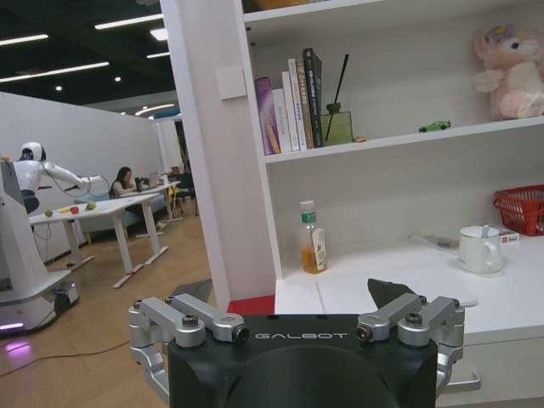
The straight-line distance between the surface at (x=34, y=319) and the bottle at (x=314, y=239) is 8.4 ft.
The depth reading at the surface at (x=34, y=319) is 8.2 ft.
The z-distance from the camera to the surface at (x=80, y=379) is 6.1 ft.
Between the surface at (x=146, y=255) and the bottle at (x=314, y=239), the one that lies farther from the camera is the surface at (x=146, y=255).
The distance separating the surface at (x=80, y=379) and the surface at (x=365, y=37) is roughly 7.2 ft.
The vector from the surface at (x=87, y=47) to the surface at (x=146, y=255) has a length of 12.3 ft.
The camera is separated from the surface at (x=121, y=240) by 10.8 ft.
